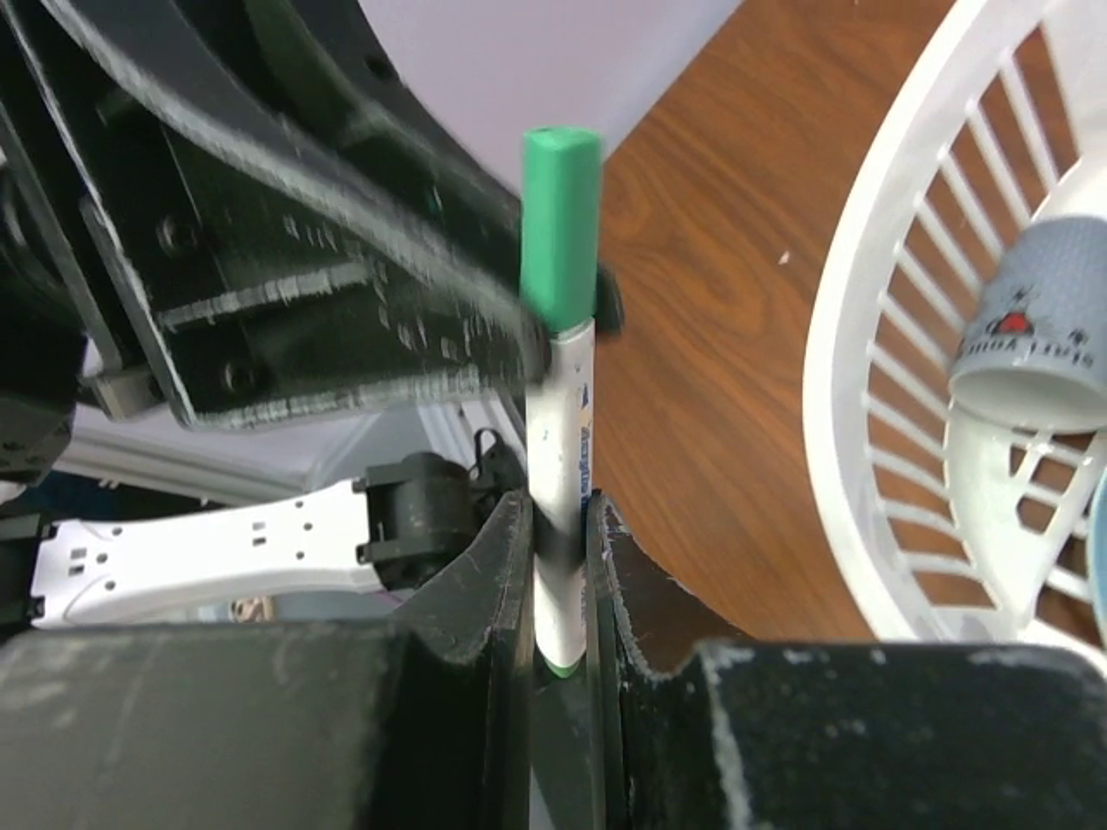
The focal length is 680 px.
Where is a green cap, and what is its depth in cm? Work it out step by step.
Location: (563, 156)
Edge pixels: (559, 331), (563, 128)
Size in the image = √((563 - 559)² + (331 - 128)²) = 203 px
Actual size ≈ 3.1 cm
Distance = focal length · actual size / size in the image = 680 · 3.1 / 203 = 10.4 cm
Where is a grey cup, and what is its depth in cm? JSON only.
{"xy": [1031, 353], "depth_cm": 28.8}
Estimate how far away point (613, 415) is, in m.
0.530
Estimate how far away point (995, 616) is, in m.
0.293
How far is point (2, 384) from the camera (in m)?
0.209
